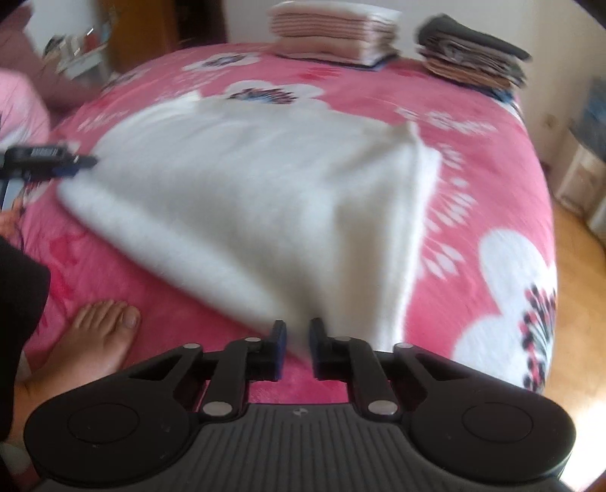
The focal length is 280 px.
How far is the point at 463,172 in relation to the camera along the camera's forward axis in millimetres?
268

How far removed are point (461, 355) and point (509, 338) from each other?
0.159 ft

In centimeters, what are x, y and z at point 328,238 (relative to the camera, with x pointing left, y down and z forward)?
(-1.8, -1.4, 17.6)

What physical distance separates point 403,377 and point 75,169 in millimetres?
412

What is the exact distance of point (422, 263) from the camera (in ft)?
0.659

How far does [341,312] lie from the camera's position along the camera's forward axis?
0.137 m

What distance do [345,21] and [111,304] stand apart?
27.24 inches

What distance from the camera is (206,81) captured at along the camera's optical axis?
0.514 metres

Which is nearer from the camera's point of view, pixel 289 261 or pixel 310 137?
pixel 289 261

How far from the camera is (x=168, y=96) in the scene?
1.570 ft

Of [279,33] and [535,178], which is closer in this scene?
[535,178]

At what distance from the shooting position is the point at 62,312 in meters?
0.212

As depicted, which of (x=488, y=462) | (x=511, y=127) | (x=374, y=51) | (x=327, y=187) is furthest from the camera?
(x=374, y=51)

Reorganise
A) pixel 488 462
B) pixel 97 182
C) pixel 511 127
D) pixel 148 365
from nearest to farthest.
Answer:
pixel 488 462 < pixel 148 365 < pixel 97 182 < pixel 511 127

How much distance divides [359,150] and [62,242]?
35.5cm

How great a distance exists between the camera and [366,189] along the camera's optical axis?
0.196 m

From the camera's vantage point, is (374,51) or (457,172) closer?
(457,172)

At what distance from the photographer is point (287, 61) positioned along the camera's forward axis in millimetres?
593

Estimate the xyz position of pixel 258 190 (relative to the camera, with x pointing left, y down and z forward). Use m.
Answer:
(0.031, -0.052, 0.205)

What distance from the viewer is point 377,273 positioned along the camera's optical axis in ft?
0.491

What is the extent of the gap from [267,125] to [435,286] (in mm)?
249

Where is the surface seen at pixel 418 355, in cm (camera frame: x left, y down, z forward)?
(-3.8, 3.0, 8.2)

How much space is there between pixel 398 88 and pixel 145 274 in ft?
1.722
